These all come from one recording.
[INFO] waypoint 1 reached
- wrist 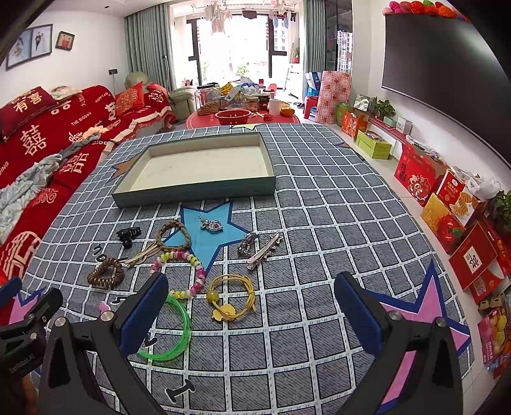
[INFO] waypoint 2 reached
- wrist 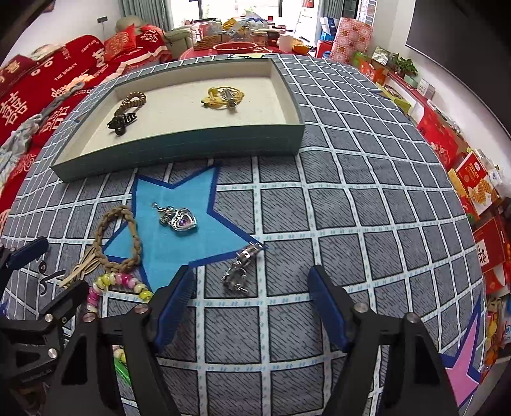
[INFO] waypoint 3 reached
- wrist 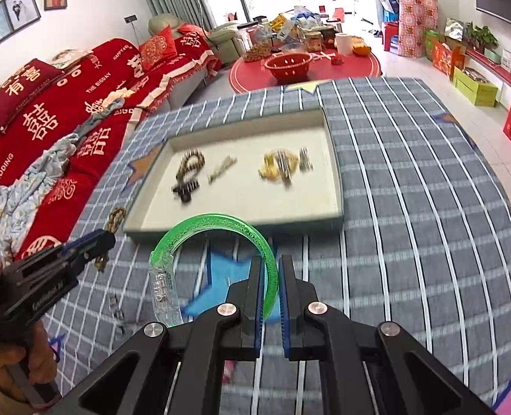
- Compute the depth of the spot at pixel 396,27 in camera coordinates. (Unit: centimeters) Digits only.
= 162.9
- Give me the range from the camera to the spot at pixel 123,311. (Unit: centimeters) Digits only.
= 25.5
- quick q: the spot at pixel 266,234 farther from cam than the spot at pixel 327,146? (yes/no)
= No.
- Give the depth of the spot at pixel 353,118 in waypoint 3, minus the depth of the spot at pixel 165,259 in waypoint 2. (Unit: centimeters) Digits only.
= 23.3
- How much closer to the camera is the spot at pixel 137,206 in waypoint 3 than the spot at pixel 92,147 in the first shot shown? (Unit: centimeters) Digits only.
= 59.1
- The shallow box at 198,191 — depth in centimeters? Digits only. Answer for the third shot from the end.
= 30.0
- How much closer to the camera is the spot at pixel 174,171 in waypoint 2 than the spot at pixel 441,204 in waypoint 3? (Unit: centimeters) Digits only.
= 5.4
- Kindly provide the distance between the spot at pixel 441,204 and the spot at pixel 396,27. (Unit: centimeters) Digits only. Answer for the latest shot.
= 267.7
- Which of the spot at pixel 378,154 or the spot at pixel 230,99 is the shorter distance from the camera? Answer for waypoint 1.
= spot at pixel 230,99
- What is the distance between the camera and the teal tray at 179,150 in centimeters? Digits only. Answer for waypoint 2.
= 15.7
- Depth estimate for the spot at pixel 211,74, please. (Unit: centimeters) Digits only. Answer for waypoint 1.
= 372.4
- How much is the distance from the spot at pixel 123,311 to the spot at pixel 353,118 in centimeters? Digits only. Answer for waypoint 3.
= 45.5
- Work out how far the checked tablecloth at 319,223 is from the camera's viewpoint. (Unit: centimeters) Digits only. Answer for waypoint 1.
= 27.0
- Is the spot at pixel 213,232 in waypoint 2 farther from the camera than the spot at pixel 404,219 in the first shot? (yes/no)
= No.
